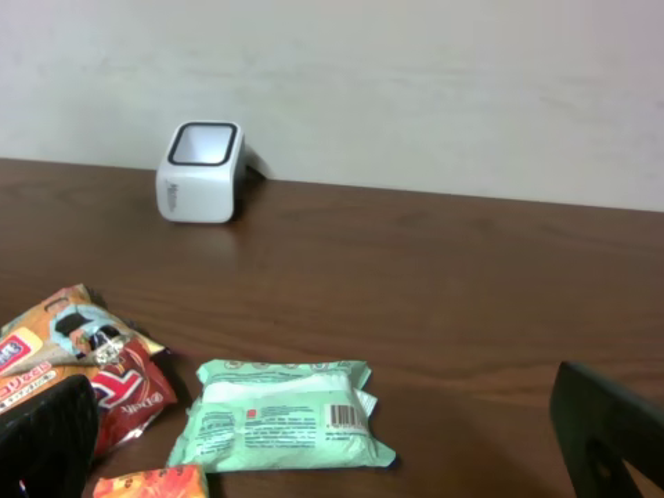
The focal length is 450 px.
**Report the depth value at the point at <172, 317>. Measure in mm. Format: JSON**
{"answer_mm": 367}

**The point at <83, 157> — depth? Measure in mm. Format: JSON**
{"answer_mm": 654}

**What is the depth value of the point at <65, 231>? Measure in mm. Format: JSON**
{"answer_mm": 478}

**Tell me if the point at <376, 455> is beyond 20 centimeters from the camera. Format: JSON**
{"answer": true}

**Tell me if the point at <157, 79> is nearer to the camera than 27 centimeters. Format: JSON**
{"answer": false}

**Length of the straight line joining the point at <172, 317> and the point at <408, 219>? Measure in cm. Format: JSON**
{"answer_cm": 29.0}

